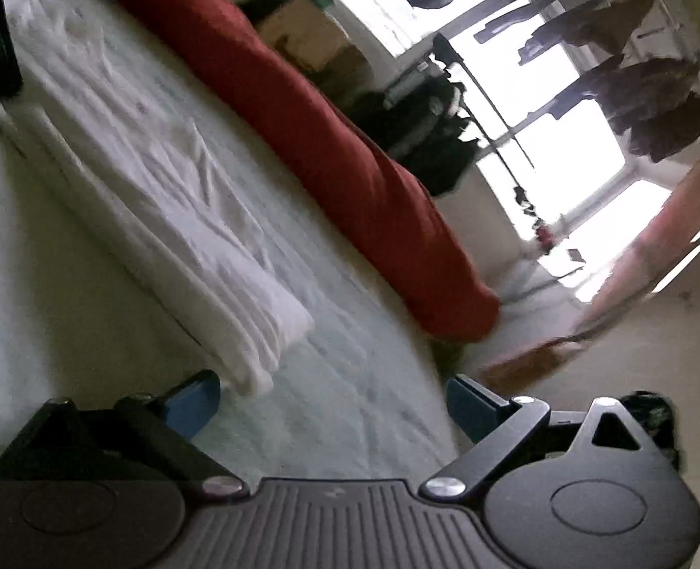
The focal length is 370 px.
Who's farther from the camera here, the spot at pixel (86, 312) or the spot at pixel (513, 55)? It's the spot at pixel (513, 55).
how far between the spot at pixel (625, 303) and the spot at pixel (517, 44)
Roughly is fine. My estimate is 1.6 m.
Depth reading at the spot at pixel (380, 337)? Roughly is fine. 0.4 m or so.
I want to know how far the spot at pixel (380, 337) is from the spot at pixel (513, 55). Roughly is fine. Close to 2.3 m.
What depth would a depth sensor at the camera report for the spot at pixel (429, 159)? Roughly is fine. The camera is 1.8 m from the spot at pixel (429, 159).
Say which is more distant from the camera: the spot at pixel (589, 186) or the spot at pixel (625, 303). Farther: the spot at pixel (589, 186)
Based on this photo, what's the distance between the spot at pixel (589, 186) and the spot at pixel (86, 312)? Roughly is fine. Around 3.0 m.
